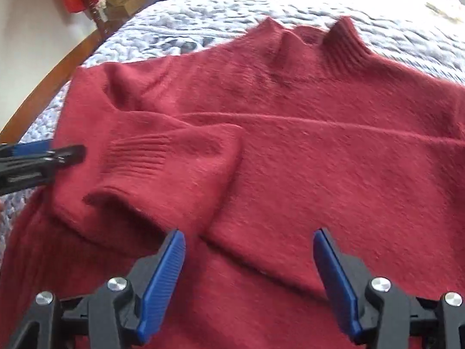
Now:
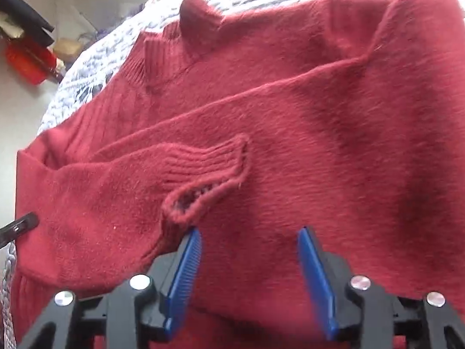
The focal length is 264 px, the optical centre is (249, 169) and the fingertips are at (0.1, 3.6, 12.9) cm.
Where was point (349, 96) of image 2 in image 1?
[463, 169]
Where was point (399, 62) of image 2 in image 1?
out of view
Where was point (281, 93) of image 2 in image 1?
[417, 145]
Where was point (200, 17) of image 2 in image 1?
[352, 42]
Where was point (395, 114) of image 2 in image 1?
out of view
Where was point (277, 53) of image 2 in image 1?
[412, 109]
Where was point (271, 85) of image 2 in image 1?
[410, 135]
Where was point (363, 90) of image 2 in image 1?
out of view
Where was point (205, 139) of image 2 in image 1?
[348, 154]
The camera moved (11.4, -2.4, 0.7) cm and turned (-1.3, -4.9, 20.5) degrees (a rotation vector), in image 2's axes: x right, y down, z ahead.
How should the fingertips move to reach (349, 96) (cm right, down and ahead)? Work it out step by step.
Same point in image 1: (463, 169)
Lens distortion: too large to triangulate
Estimated depth ≈ 13.3 cm
Right of the camera ≈ 5.5 cm
Down from the camera ≈ -4.0 cm
Offset = (right, down, depth) - fingertips = (5.5, -4.0, 13.3) - (0.1, 3.6, 12.9) = (5.4, -7.6, 0.4) cm
Between the fingers? no
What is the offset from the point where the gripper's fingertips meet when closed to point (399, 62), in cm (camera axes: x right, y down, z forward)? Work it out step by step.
Same point in image 1: out of view, so can't triangulate
Estimated depth ≈ 11.1 cm
Right of the camera ≈ 7.6 cm
Down from the camera ≈ -5.5 cm
Offset = (right, down, depth) - fingertips = (7.6, -5.5, 11.1) - (0.1, 3.6, 12.9) = (7.5, -9.1, -1.8) cm
Between the fingers? no
